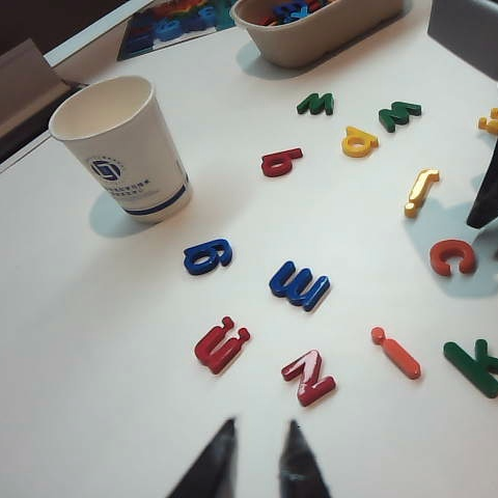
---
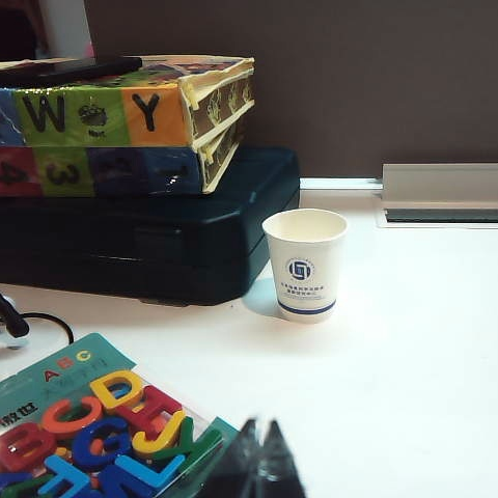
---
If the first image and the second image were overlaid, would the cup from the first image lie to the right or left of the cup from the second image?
left
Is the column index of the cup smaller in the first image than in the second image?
yes
